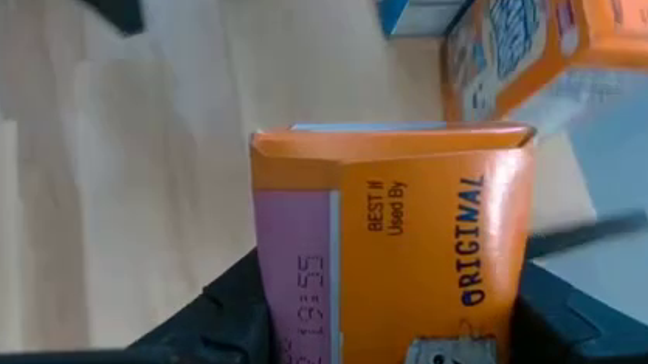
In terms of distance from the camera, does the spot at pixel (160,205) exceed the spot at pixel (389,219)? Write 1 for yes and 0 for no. 1
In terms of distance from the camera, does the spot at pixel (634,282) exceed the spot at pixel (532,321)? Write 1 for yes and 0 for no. 1
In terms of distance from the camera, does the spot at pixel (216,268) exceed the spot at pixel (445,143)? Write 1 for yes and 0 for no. 1
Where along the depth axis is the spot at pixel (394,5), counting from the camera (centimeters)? The camera is 28.4 centimetres from the spot at pixel (394,5).
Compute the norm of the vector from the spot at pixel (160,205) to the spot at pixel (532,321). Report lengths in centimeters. That's roughly 36.7 centimetres.
